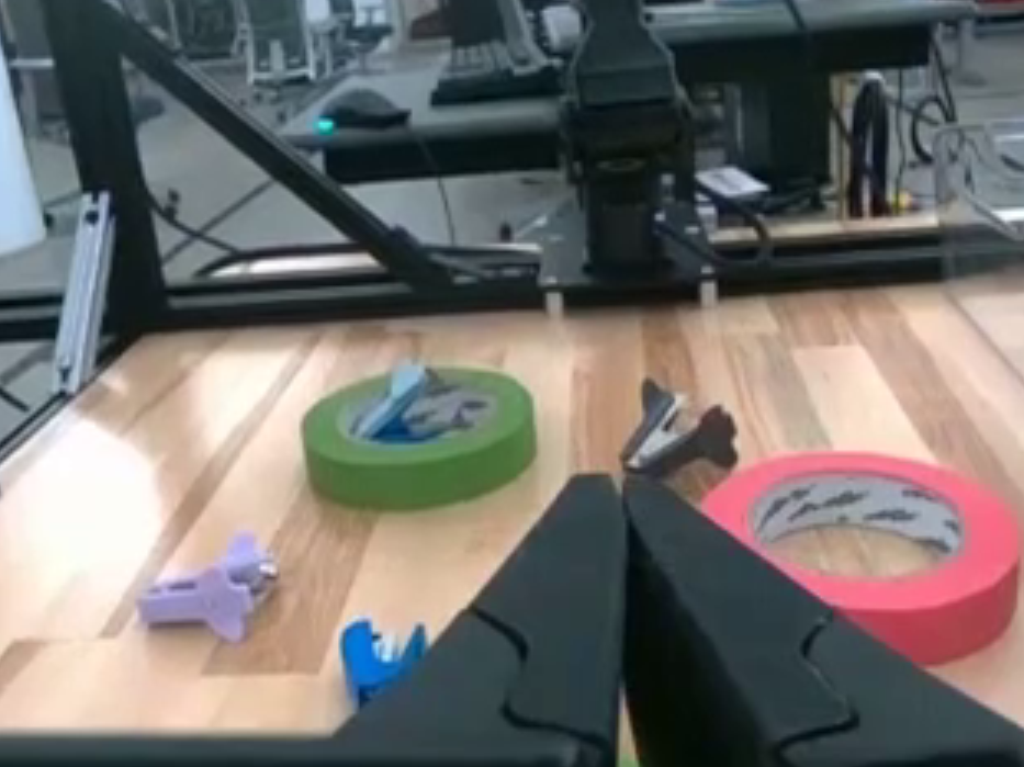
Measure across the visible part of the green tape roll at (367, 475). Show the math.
Actual span ≈ 11.3 cm
Edge pixels: (307, 454), (535, 427)
Span in the image = √((535 - 307)² + (454 - 427)²) = 230 px
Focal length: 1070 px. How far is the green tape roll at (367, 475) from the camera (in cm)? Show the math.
Distance from the camera = focal length · actual span / span in the image = 1070 · 11.3 / 230 = 52.6 cm
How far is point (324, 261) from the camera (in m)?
0.842
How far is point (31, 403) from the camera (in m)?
0.728
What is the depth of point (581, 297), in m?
0.748
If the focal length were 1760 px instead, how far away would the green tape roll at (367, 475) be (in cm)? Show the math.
Distance from the camera = focal length · actual span / span in the image = 1760 · 11.3 / 230 = 86.5 cm
